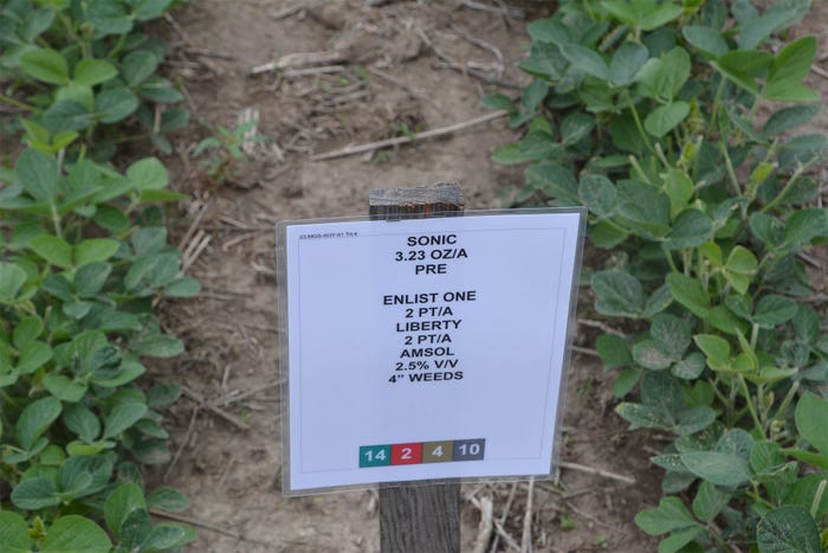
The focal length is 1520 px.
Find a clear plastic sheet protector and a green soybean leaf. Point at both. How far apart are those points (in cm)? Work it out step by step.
Clear plastic sheet protector: pixel (426, 346), depth ~ 121.0 cm
Green soybean leaf: pixel (718, 468), depth ~ 127.7 cm
Gap across the image ~ 26.8 cm
Depth gap = 127.7 - 121.0 = 6.7 cm
Distance = sqrt(gap across the image**2 + depth gap**2) = sqrt(26.8**2 + 6.7**2) = 27.6 cm
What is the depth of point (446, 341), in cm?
121.2
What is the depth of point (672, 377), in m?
1.51
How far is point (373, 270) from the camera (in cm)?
117.4
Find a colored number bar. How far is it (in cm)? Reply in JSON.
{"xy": [421, 452], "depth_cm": 126.2}
